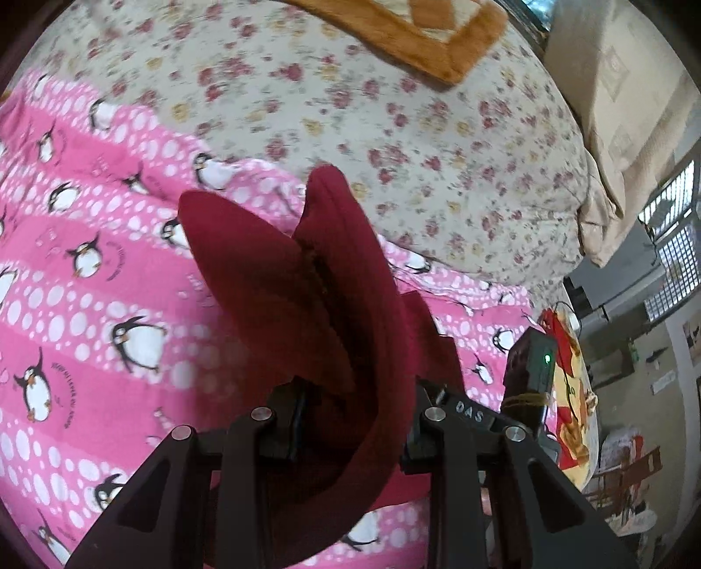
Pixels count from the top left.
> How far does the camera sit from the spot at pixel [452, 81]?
27.2 cm
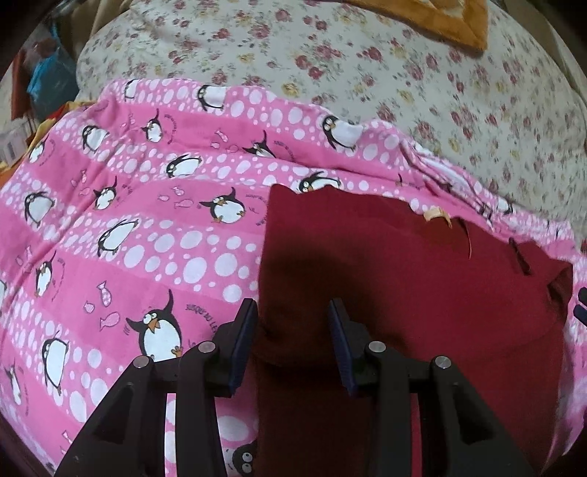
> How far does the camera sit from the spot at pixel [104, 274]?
14.5 cm
